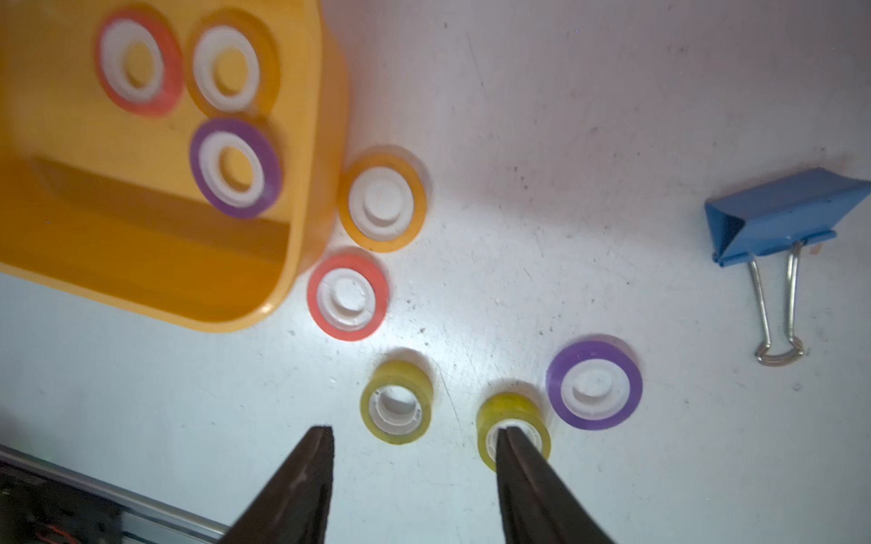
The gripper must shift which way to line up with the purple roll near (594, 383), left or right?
right

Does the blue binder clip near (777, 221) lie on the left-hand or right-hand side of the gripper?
right

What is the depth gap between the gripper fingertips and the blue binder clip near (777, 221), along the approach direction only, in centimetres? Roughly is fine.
about 8 centimetres

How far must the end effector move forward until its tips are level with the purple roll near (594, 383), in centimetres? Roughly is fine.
about 9 centimetres

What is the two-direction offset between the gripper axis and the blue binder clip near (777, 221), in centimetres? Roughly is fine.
right: 17 centimetres, then up: 4 centimetres

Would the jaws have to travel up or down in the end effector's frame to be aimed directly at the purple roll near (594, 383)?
down

